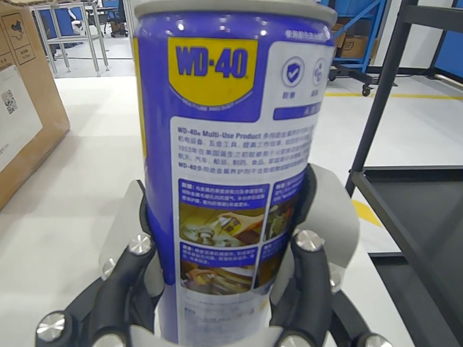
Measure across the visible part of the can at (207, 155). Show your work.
Physical span: about 5.4 cm
Edge pixels: (143, 151), (307, 162)
Span in pixels = sqrt((307 - 143)^2 + (162 - 151)^2) = 164 px
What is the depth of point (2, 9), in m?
0.23
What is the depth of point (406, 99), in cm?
221.0
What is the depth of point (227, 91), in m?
0.06
